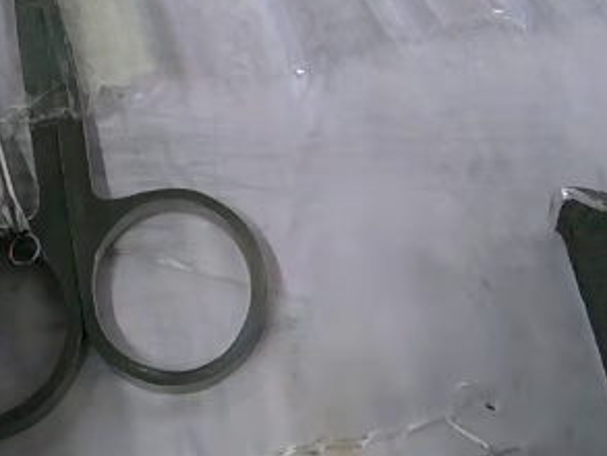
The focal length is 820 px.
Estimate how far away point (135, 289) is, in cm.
10.2
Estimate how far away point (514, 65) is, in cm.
12.1
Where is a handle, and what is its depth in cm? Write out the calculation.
Pixel: (106, 216)
Edge pixels: (83, 300), (268, 281)
Span in pixels = sqrt((268 - 83)**2 + (300 - 281)**2) = 186 px
Real span ~ 2.3 cm
Distance from the camera = focal length * real span / span in pixels = 820 * 2.3 / 186 = 10.1 cm
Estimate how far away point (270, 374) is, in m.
0.10
